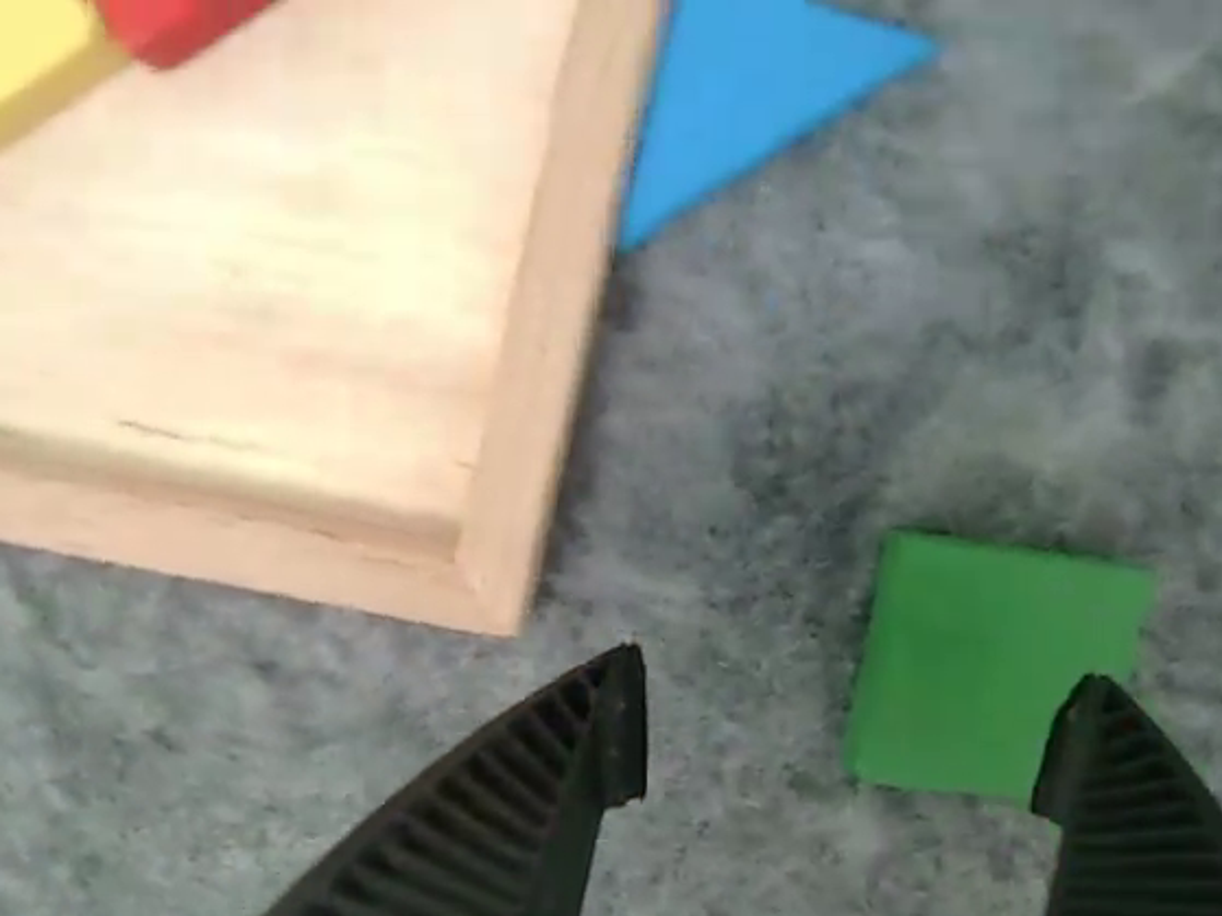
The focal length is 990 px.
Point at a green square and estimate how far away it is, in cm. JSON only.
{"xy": [984, 639], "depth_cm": 13.4}
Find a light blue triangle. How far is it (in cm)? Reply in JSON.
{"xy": [755, 71], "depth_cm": 12.4}
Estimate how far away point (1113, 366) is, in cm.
13.9
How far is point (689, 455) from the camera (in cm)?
13.9
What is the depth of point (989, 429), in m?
0.14
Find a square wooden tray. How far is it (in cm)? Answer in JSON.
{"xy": [302, 261], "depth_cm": 12.9}
